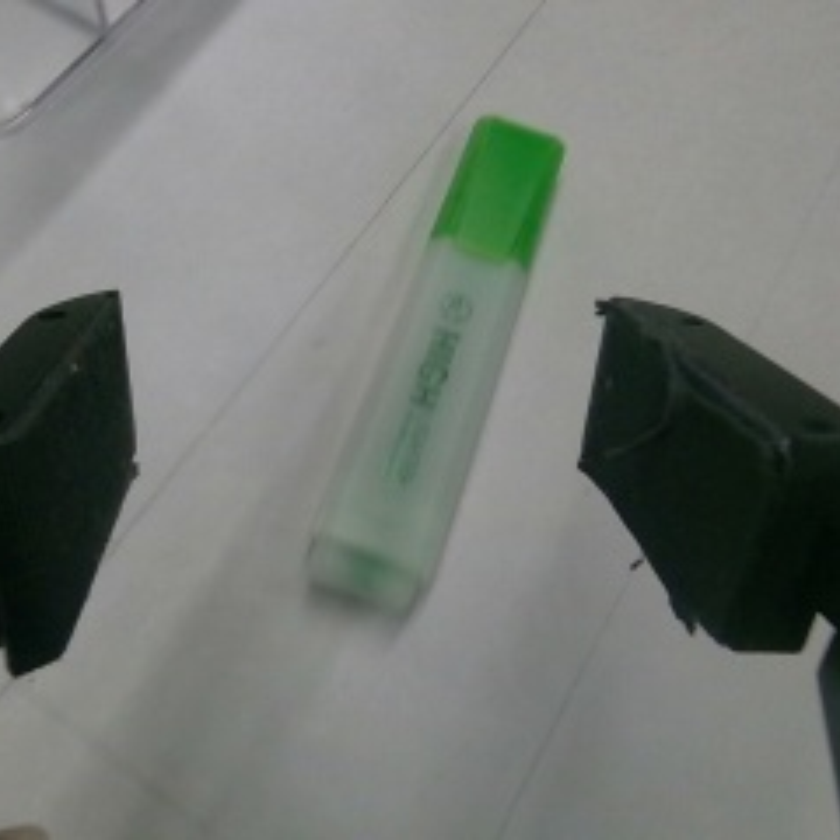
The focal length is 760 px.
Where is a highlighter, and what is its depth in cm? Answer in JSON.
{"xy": [439, 369], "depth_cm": 16.1}
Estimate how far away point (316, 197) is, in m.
0.190
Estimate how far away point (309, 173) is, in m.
0.193
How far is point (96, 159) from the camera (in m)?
0.193
